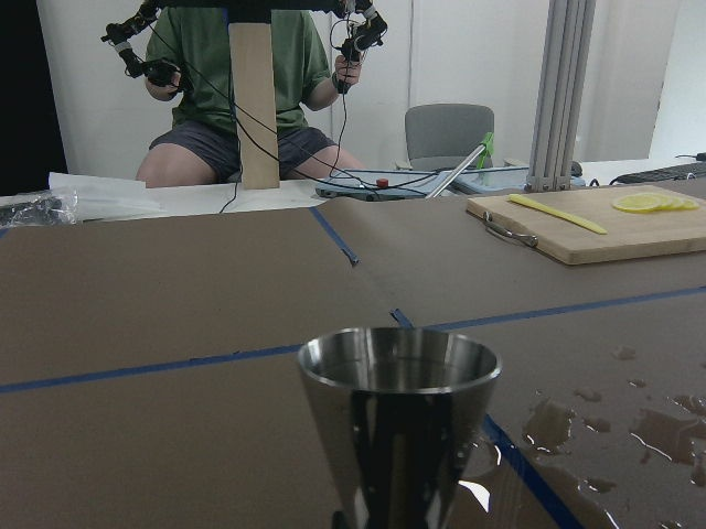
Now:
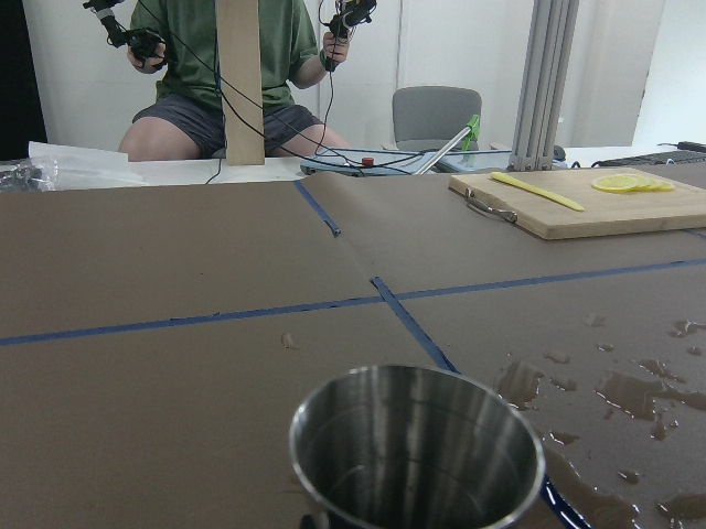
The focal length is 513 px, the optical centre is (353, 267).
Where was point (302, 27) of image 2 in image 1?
[314, 50]
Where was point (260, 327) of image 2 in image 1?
[281, 366]
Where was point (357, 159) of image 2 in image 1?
[372, 180]
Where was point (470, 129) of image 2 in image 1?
[484, 147]
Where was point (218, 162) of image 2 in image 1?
[234, 186]
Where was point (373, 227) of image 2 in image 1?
[391, 255]
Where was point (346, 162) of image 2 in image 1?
[361, 184]
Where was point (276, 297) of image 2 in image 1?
[295, 332]
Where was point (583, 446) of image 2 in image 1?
[620, 495]
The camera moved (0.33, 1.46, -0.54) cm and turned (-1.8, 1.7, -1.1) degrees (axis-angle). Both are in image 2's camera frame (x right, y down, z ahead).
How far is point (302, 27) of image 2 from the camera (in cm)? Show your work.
Match in image 1: (314, 50)
Lens distortion: small
Without the rotation = (314, 50) rotated by (1.8, -1.7, 1.1) degrees = (302, 29)
Parallax in y = 29 - 27 = 2 px, too small to triangulate
Estimated depth ≈ 164.3 cm
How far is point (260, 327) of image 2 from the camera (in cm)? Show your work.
Match in image 1: (281, 366)
Lens distortion: small
Without the rotation = (281, 366) rotated by (1.8, -1.7, 1.1) degrees = (264, 348)
Parallax in y = 348 - 327 = 21 px
Pixels from centre = 348 - 267 = 81 px
Depth = (focal length × move down - pixels from centre × move ahead) / parallax = (513 × 1.46 - 81 × (-0.54)) / 21 = (748.98 - (-43.74)) / 21 = 792.72 / 21 = 37.7 cm
